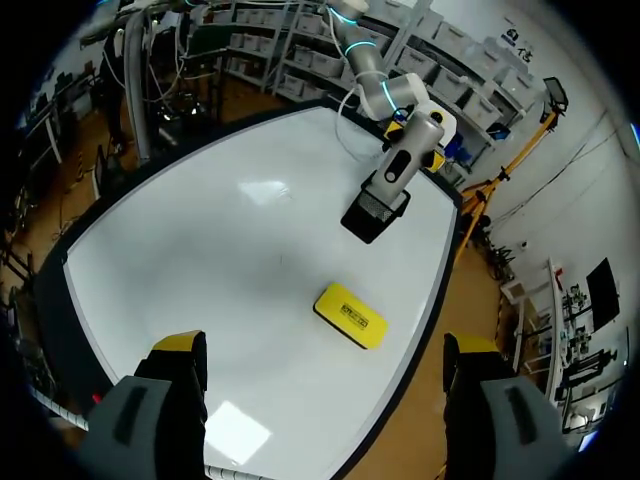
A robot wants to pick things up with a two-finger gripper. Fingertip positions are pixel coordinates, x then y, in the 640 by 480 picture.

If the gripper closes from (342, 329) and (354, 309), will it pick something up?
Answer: No

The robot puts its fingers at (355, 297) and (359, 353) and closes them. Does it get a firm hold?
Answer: Yes

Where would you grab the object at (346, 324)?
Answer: [[320, 334], [360, 297]]

